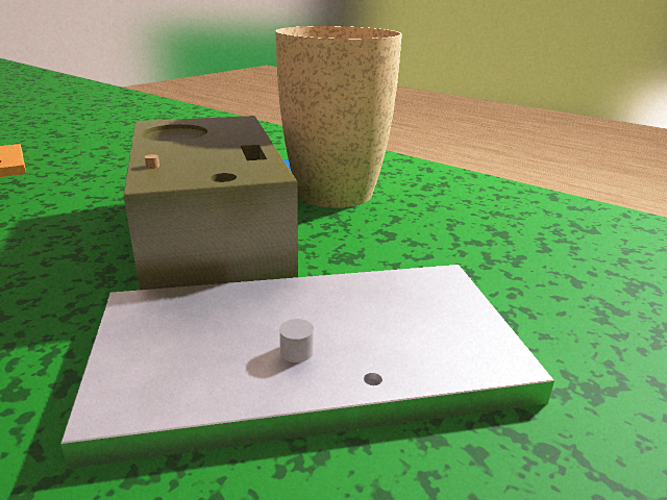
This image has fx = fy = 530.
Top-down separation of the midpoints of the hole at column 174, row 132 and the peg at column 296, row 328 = 8 inches
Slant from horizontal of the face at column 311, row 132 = 84 degrees
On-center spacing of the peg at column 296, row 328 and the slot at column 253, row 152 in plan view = 6 inches
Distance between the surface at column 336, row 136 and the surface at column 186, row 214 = 6 inches
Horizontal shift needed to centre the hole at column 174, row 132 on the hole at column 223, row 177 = 4 inches
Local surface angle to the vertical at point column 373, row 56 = 0 degrees
